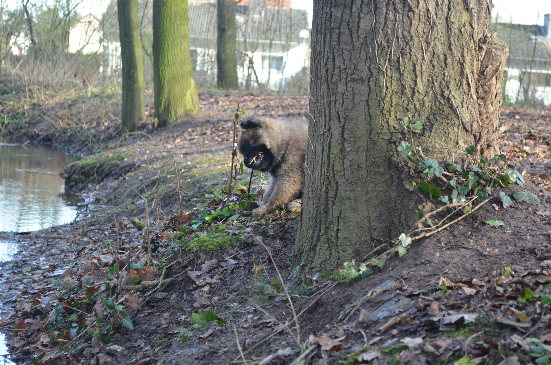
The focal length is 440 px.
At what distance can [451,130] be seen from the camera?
3625 millimetres

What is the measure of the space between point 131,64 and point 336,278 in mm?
13755

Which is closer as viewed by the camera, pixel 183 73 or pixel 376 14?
pixel 376 14

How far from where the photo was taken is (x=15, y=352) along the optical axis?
454 centimetres

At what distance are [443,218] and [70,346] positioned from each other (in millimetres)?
3726

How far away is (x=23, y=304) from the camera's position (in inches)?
206

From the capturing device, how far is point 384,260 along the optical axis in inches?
137

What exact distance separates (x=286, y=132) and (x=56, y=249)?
4.41m

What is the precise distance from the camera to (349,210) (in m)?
3.74

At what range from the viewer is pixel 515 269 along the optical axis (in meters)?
2.96

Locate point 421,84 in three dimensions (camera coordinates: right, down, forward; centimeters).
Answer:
(119, -80, 356)

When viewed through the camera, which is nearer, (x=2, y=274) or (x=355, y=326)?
(x=355, y=326)

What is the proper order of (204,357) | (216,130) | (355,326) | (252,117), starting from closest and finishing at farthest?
(355,326), (204,357), (252,117), (216,130)

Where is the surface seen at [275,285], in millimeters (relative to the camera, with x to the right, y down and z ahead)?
(3, 884, 3779)

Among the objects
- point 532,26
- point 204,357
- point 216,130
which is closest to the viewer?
point 204,357

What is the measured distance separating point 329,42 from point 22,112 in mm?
21069

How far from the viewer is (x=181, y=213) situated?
592cm

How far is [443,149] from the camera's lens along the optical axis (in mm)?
3633

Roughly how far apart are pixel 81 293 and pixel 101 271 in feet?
1.36

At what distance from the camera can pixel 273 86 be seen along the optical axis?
34.9 meters

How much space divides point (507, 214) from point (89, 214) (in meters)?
8.14

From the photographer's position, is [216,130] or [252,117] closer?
[252,117]

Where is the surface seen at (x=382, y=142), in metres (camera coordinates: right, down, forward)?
(0.89, -0.33, 3.62)
